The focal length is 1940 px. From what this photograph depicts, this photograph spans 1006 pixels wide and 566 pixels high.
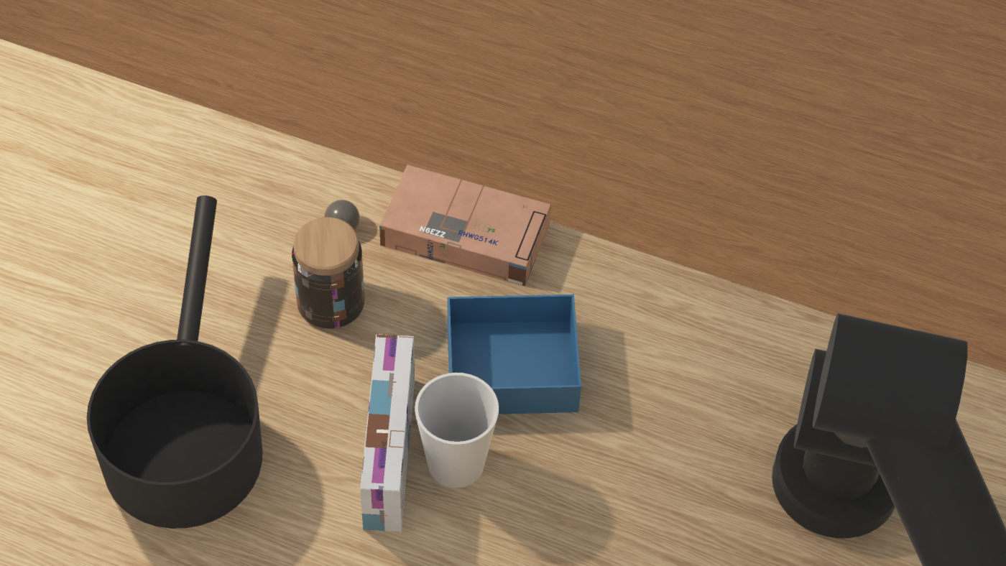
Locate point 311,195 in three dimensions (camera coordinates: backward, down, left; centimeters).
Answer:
(-221.7, -10.1, 21.9)

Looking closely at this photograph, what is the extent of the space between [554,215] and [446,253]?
3.052 feet

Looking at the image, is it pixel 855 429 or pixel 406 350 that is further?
pixel 406 350

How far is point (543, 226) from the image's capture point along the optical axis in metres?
2.161

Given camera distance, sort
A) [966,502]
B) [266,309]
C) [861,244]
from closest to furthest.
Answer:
[966,502] → [266,309] → [861,244]

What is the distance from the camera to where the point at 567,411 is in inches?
81.00

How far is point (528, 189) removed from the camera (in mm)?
3092

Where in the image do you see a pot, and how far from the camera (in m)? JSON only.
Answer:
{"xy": [179, 416], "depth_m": 2.040}

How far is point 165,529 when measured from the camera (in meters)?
1.967

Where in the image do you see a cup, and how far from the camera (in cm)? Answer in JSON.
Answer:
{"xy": [456, 420], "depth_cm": 200.8}

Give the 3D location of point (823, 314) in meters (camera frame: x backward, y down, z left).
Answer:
(-2.141, 0.034, -0.353)

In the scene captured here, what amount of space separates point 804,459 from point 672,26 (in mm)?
1456

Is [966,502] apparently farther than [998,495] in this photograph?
No

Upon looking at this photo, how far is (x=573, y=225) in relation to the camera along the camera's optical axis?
305.5 centimetres

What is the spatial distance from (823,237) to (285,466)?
4.260ft

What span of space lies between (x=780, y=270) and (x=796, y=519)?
107.3 cm

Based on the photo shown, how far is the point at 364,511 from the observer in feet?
6.363

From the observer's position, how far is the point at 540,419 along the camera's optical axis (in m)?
2.054

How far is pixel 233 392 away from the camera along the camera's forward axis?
2027mm
